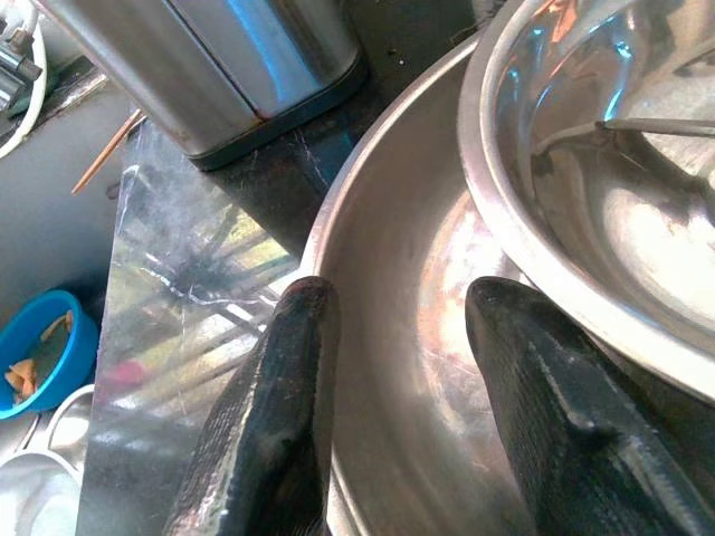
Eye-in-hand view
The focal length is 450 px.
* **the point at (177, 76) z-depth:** 202 millimetres
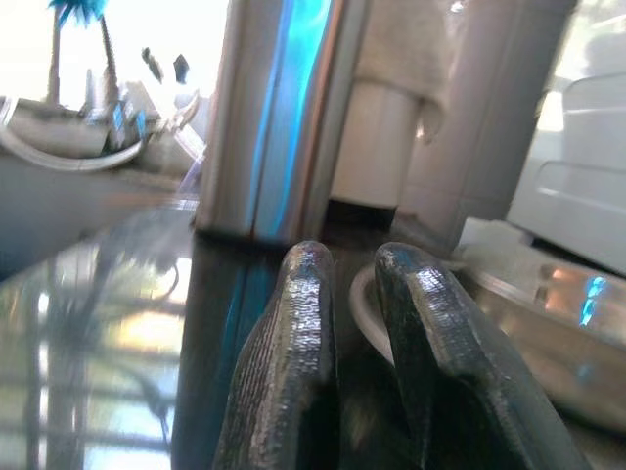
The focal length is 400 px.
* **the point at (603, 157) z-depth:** 368 millimetres
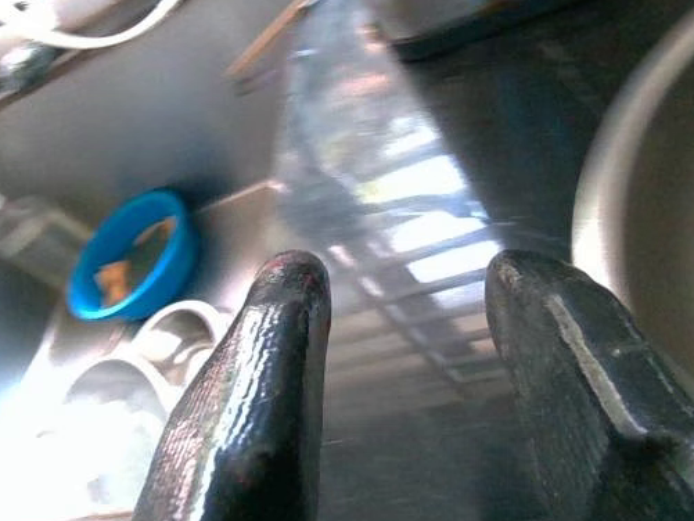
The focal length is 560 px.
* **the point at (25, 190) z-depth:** 662 millimetres
